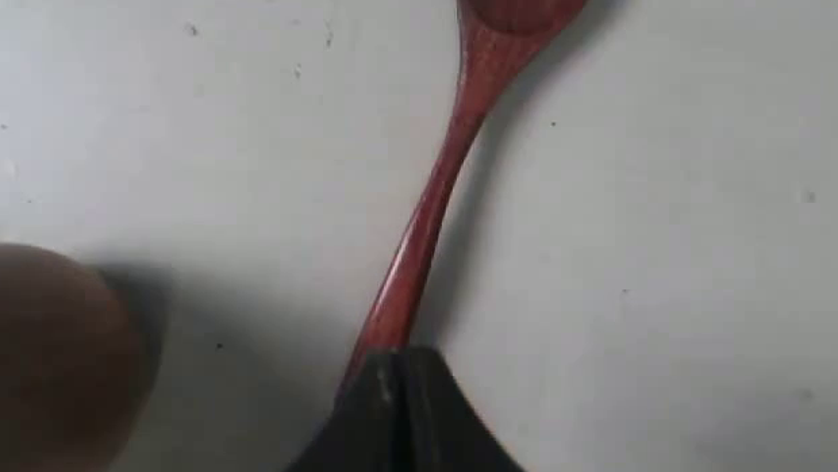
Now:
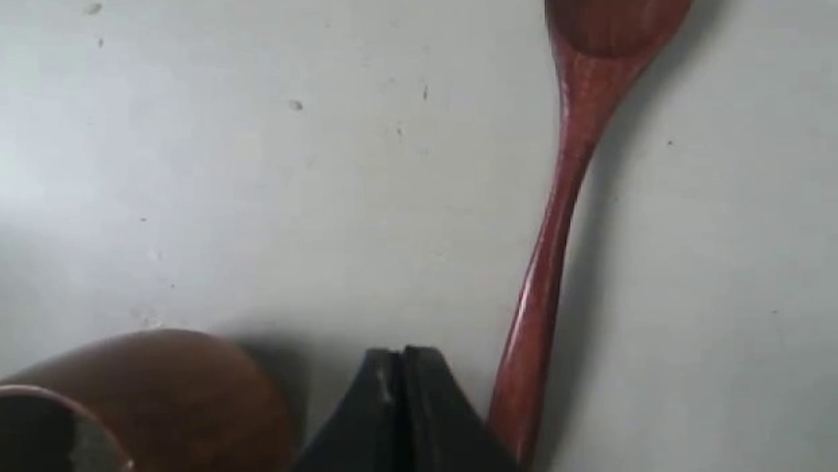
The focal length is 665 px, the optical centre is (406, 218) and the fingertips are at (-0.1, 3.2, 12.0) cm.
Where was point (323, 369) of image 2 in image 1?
[186, 306]
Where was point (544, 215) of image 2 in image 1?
[429, 176]
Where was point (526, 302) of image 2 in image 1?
[401, 258]
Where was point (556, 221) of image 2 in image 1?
[440, 183]
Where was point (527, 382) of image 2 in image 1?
[392, 333]
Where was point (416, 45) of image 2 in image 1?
out of view
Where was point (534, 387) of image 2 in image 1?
[397, 339]
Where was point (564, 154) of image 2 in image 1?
[456, 120]
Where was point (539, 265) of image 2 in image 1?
[419, 224]
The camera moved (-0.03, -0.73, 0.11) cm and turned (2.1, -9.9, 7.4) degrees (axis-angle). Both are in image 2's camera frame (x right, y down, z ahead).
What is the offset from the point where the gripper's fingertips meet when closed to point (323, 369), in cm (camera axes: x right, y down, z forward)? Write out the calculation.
Same point in image 1: (186, 306)
Lens distortion: small
With the camera's turn undone = (186, 306) rotated by (-2.1, 9.9, -7.4) degrees = (321, 346)
Disparity in y = 346 − 369 = -23 px
Pixels from centre = 346 − 218 = 128 px
Depth = (focal length × move down − pixels from centre × move ahead) / disparity = (665 × (-0.73) − 128 × 0.11) / (-23) = (-485.45 − 14.08) / (-23) = -499.53 / (-23) = 21.7 cm
Right of the camera = (x − centre x) × depth / focal length = (323 − 406) × 21.7 / 665 = -2.7 cm
Down from the camera = (y − centre y) × depth / focal length = (369 − 218) × 21.7 / 665 = 4.9 cm
Offset = (right, down, depth) − fingertips = (-2.7, 4.9, 21.7) − (-0.1, 3.2, 12.0) = (-2.6, 1.7, 9.7) cm
Between the fingers? no
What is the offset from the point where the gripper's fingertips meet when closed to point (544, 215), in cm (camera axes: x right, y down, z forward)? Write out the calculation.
Same point in image 1: (429, 176)
Lens distortion: small
With the camera's turn undone = (429, 176) rotated by (-2.1, 9.9, -7.4) degrees = (541, 190)
Disparity in y = 190 − 215 = -25 px
Pixels from centre = 190 − 218 = -28 px
Depth = (focal length × move down − pixels from centre × move ahead) / disparity = (665 × (-0.73) − (-28) × 0.11) / (-25) = (-485.45 − (-3.08)) / (-25) = -482.37 / (-25) = 19.3 cm
Right of the camera = (x − centre x) × depth / focal length = (544 − 406) × 19.3 / 665 = 4.0 cm
Down from the camera = (y − centre y) × depth / focal length = (215 − 218) × 19.3 / 665 = -0.1 cm
Offset = (right, down, depth) − fingertips = (4.0, -0.1, 19.3) − (-0.1, 3.2, 12.0) = (4.1, -3.3, 7.3) cm
Between the fingers? no
